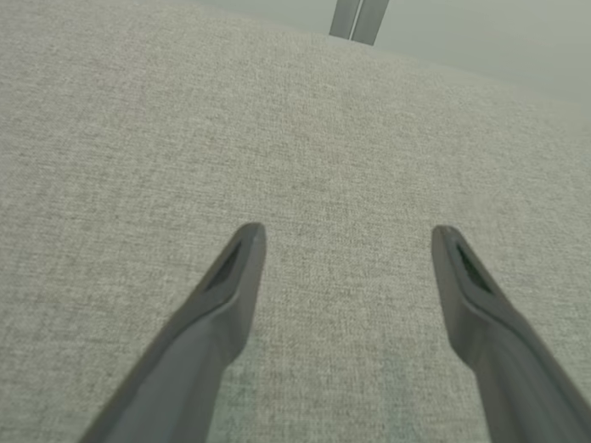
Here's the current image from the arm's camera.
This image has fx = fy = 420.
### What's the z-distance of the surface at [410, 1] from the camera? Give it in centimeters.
58.9

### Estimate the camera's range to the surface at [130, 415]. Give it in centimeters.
6.3

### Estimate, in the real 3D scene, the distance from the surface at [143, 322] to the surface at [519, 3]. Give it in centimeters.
68.6

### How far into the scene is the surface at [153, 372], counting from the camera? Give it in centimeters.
6.9

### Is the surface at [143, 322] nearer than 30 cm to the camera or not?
yes

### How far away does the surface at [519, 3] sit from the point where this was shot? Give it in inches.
22.8

